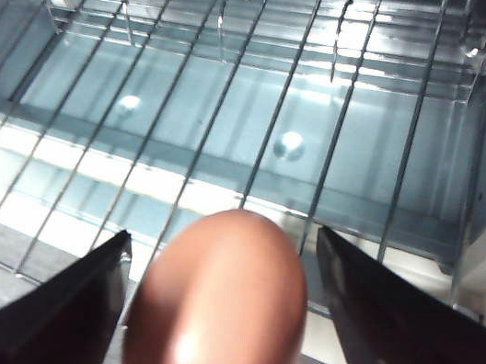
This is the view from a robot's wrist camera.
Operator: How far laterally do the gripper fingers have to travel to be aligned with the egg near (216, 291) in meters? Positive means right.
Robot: -0.003
